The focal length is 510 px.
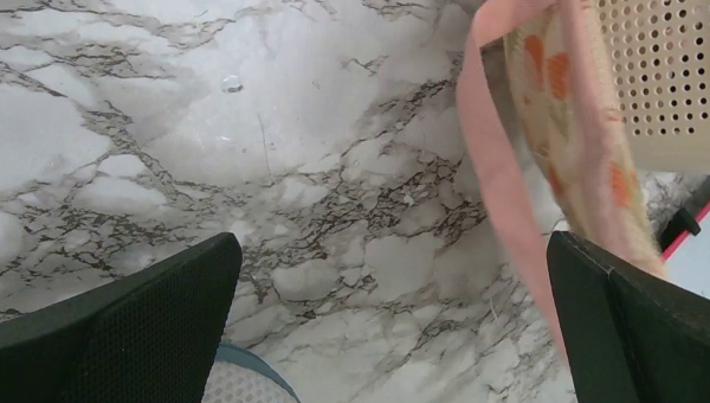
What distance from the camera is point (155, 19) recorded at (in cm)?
23.8

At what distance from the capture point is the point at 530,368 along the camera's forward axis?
0.41 metres

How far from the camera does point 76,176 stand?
0.23 meters

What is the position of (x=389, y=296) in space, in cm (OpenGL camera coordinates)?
(2.3, -5.9, -32.4)

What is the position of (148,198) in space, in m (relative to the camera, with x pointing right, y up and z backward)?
(-0.092, 0.002, -0.243)

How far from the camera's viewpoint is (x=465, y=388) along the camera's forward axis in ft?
1.21

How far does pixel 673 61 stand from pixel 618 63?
0.04m

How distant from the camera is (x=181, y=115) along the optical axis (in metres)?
0.25

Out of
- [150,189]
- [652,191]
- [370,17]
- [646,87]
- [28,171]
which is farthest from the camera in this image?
[652,191]

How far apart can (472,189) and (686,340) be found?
11.56 inches

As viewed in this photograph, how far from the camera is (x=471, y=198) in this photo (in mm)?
361

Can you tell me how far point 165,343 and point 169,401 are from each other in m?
0.01

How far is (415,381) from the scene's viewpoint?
0.34 metres

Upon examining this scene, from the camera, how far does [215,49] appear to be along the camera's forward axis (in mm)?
254

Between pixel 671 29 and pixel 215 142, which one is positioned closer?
pixel 215 142

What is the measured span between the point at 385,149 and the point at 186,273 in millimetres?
208

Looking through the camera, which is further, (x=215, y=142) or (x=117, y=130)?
(x=215, y=142)

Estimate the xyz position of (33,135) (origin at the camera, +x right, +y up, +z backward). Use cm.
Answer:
(-12.6, 2.6, -21.8)

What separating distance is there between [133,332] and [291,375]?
20.4cm

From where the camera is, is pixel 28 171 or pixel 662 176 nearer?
pixel 28 171

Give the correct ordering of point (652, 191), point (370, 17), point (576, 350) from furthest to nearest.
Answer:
point (652, 191) > point (370, 17) > point (576, 350)

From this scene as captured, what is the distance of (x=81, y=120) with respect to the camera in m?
0.23
